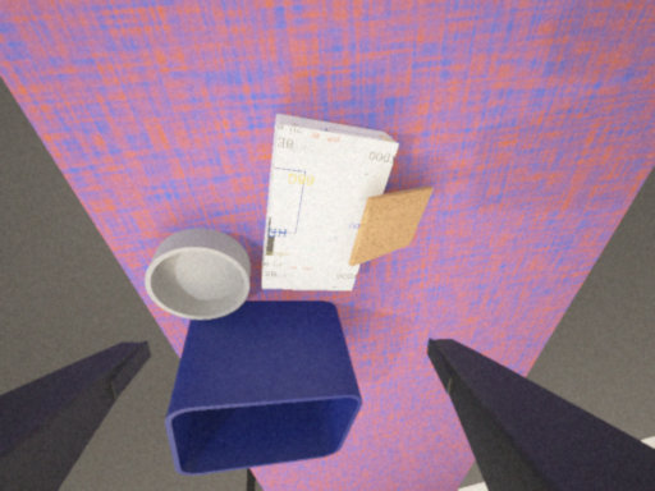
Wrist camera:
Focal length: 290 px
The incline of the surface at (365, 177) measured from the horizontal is 0 degrees.
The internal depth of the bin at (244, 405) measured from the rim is 101 mm.
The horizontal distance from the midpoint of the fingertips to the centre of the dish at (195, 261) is 118 mm.
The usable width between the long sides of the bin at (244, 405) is 112 mm.
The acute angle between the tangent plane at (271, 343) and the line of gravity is 0 degrees.
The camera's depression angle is 53 degrees.
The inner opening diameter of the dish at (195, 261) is 73 mm.
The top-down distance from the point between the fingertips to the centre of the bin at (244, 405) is 209 mm.
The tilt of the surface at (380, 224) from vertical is 61 degrees.
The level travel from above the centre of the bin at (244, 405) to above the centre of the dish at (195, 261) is 121 mm.
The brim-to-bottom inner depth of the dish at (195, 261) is 21 mm.
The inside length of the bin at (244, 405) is 145 mm.
